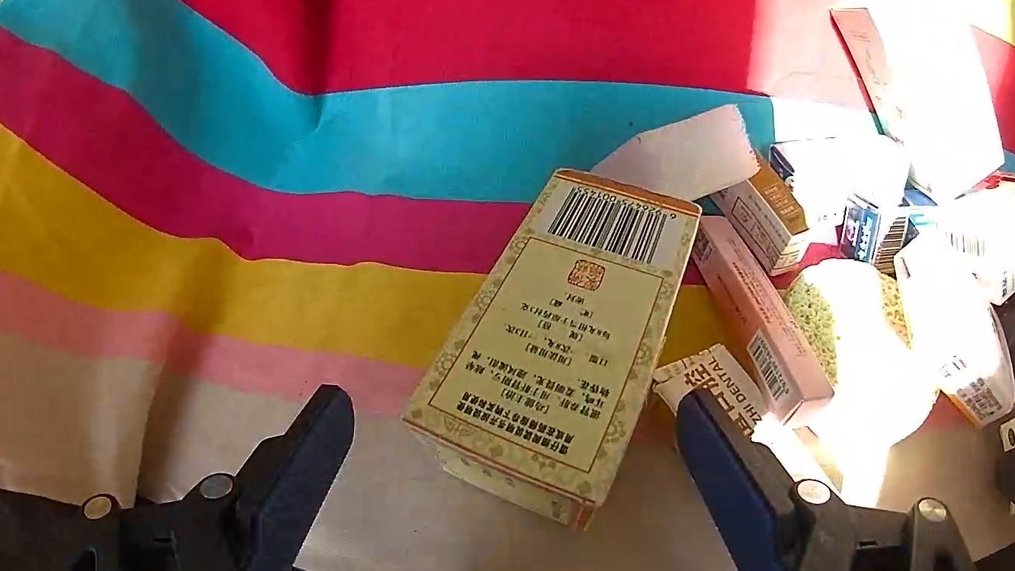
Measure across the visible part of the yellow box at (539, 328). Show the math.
True size ~ 4.9 cm
Edges: (472, 301), (653, 374)
Size in pixels = sqrt((653 - 472)**2 + (374 - 301)**2) = 195 px
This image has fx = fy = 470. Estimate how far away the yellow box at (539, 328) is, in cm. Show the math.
Distance from the camera = focal length * true size / size in pixels = 470 * 4.9 / 195 = 11.8 cm
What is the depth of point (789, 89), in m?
0.19
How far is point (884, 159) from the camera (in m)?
0.16
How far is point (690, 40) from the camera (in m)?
0.19
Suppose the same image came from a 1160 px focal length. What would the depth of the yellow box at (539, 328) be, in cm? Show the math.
Distance from the camera = focal length * true size / size in pixels = 1160 * 4.9 / 195 = 29.1 cm
